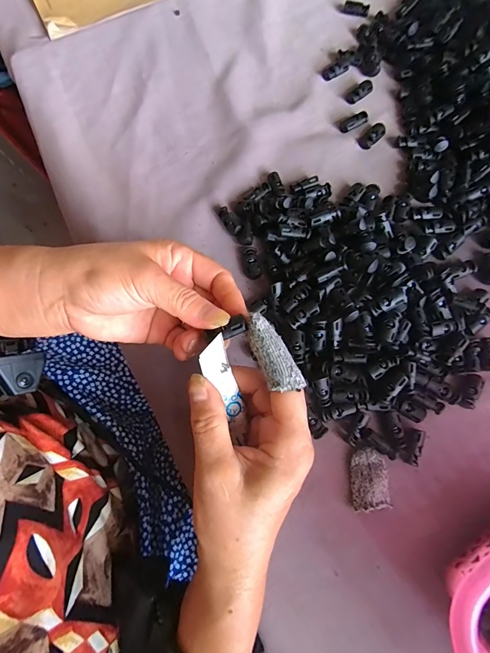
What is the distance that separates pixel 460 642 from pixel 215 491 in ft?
0.47

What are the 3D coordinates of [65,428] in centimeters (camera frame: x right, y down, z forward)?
(-14.9, 8.5, 28.7)

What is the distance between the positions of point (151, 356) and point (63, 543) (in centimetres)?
13.9

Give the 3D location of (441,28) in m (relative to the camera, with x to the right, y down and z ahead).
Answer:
(0.194, -0.294, 0.341)

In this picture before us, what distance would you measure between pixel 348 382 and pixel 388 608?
16.3 centimetres

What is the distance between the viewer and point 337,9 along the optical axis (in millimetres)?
388

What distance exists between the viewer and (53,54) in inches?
14.93

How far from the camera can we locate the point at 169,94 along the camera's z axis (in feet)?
1.18

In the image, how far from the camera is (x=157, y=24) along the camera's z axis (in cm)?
38.7

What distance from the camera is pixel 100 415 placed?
1.170 ft

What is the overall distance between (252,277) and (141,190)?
142 millimetres

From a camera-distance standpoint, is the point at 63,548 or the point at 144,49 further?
the point at 144,49

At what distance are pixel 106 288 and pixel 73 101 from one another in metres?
0.28

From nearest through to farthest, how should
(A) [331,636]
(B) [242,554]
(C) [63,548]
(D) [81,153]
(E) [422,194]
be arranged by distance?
(B) [242,554] < (C) [63,548] < (A) [331,636] < (E) [422,194] < (D) [81,153]

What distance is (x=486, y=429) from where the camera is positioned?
0.27 meters

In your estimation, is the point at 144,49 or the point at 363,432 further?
the point at 144,49

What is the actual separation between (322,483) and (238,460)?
104 millimetres

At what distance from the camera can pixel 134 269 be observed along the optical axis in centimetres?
21.0

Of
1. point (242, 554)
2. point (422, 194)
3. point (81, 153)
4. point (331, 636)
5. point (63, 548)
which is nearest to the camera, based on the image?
point (242, 554)

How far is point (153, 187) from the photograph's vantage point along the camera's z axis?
0.34 metres

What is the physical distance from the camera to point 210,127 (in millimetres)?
354

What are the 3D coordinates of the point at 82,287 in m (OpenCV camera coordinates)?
(-0.099, -0.023, 0.209)

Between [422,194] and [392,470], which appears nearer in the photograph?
[392,470]
